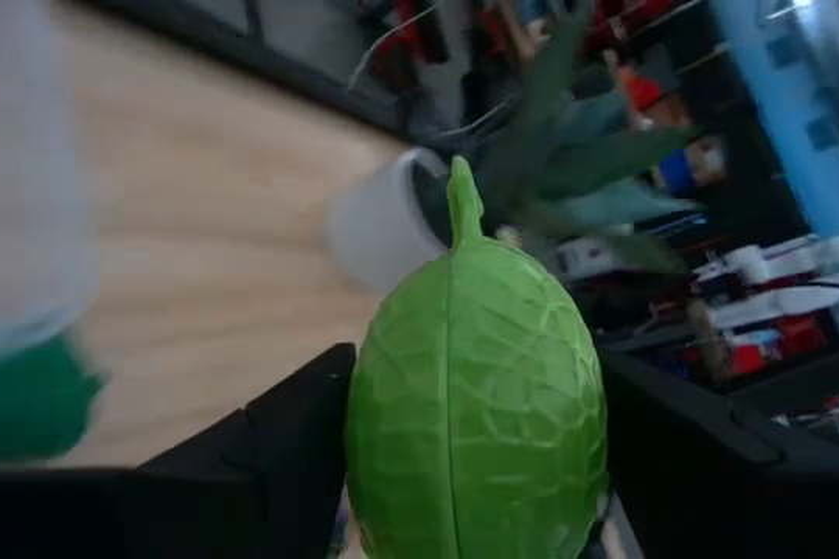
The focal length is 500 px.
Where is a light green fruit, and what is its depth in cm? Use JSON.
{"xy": [476, 412], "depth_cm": 7.8}
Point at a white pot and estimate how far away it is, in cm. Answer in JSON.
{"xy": [382, 239], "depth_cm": 36.9}
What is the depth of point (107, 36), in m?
0.273
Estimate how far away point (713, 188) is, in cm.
403.5
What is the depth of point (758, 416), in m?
0.071
